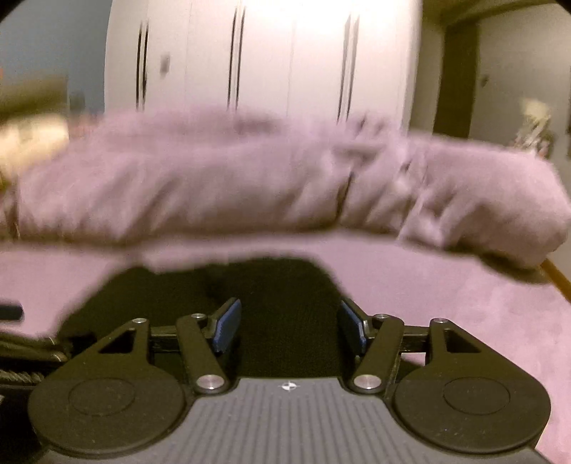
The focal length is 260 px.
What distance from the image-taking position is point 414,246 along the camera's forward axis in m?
0.392

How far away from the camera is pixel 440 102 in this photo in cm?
276.1

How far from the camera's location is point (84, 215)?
0.335m

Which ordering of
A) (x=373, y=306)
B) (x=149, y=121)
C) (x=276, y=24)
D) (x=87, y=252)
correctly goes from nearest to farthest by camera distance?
(x=373, y=306) → (x=87, y=252) → (x=149, y=121) → (x=276, y=24)

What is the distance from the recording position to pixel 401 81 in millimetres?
1532

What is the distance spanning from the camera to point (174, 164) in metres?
0.365

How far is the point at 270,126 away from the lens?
0.649 meters

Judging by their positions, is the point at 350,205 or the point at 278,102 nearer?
the point at 350,205

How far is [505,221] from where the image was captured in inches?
11.64

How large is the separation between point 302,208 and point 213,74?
5.809 feet

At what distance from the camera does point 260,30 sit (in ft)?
4.696

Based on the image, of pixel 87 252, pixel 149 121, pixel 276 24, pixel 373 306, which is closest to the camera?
pixel 373 306

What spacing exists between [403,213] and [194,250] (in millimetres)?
320

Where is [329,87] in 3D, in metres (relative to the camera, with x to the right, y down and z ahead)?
(0.286, -1.056, 1.624)

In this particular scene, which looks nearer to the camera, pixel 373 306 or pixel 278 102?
pixel 373 306

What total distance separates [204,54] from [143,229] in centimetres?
181.5

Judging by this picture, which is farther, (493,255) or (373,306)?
(493,255)

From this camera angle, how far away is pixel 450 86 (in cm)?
244.8

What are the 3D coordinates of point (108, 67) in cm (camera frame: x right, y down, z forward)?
(-154.0, -147.3, 152.8)

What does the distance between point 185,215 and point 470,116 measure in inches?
122.37

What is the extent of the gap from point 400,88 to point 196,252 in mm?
1872

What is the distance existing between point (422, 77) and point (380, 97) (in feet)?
6.259

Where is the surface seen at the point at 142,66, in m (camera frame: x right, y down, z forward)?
(-1.153, -1.376, 1.549)
